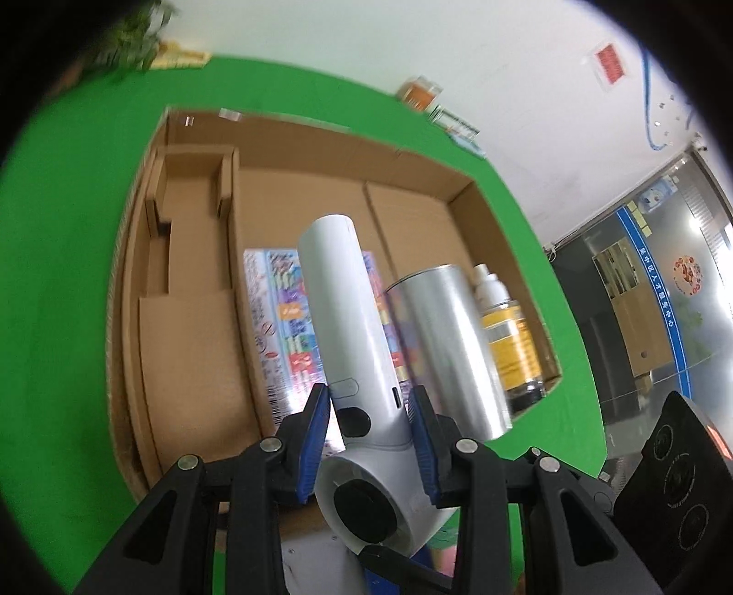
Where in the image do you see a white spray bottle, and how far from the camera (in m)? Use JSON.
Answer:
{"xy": [491, 284], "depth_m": 0.284}

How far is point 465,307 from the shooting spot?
237mm

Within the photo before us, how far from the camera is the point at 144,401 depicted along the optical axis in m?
0.117

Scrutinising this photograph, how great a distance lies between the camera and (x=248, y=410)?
0.148 m

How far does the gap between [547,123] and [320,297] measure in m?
1.313

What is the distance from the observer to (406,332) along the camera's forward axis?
0.242 metres

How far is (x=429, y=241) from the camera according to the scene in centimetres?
38.4

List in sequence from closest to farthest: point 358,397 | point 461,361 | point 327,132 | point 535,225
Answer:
point 358,397 → point 461,361 → point 327,132 → point 535,225

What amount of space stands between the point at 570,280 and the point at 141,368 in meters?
2.700

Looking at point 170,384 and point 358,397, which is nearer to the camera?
point 358,397

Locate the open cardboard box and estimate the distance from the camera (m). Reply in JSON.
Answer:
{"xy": [463, 192], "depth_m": 0.427}

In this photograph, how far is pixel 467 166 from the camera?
65.5cm

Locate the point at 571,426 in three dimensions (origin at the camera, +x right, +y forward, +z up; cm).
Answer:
(40.2, 42.3, -21.7)

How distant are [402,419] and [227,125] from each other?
30.2 centimetres

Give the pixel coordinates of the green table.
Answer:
[60, 321]

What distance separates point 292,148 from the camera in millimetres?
276

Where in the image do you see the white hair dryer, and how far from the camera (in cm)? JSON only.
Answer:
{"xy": [352, 338], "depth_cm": 11.5}

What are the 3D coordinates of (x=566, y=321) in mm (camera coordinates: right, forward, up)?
(492, 575, -13)

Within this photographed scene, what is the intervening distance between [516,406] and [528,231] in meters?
0.630

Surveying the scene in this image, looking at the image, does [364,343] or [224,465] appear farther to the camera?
[364,343]

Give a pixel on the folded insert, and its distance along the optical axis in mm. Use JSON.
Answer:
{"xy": [193, 220], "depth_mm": 182}

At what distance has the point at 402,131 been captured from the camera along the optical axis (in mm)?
551
